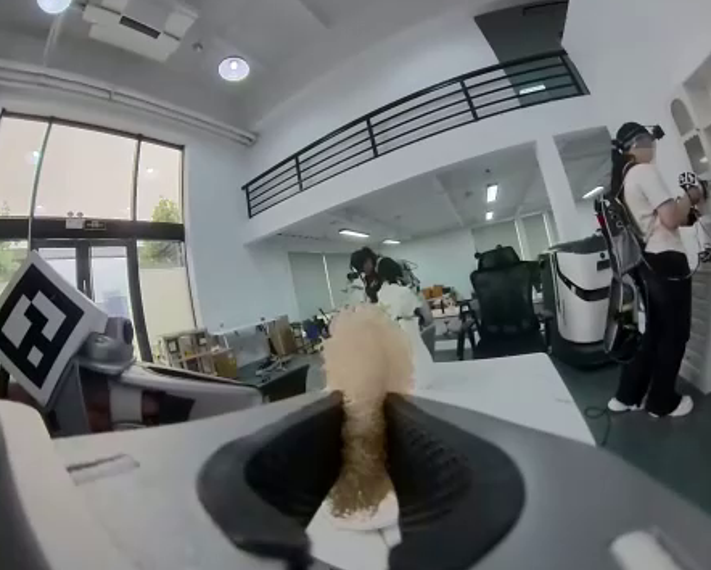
sensor-to-scrubber distance = 0.10 m.
sensor-to-point at (335, 419) distance = 0.10 m.
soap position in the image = Not in view.
